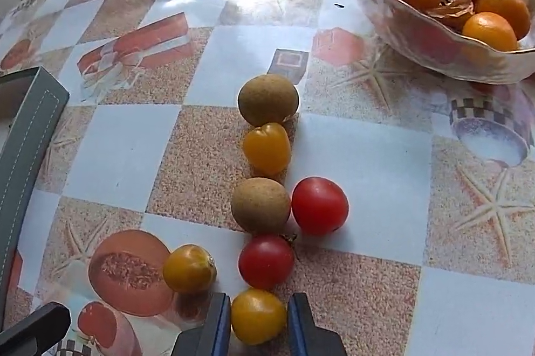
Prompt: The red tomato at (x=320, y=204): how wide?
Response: About 2.2 cm

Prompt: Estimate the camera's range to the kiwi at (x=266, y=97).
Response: About 13.8 cm

